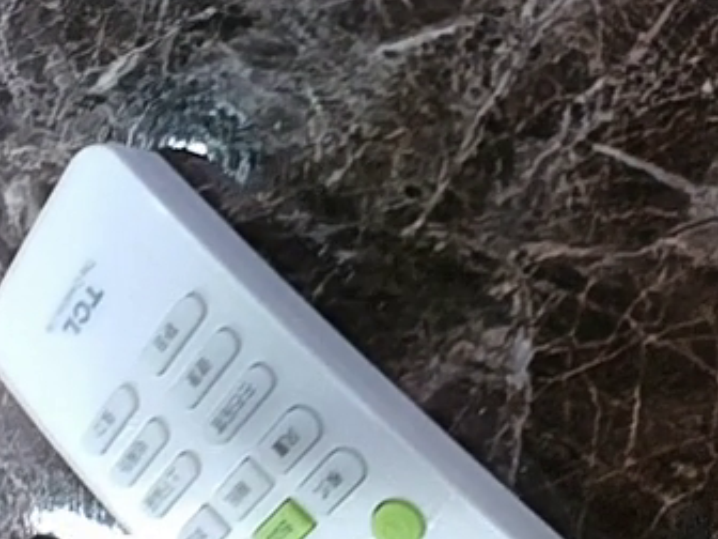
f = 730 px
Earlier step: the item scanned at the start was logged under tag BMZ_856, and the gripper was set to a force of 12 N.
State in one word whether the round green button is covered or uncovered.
Uncovered

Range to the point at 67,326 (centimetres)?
12.8cm

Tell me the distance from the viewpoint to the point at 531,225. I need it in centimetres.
11.3cm

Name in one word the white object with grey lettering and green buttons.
Remote

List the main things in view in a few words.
White remote control, dark marbled surface

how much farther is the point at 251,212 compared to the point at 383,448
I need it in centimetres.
2.0cm

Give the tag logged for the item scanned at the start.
BMZ_856

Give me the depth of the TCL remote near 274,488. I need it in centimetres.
11.6cm

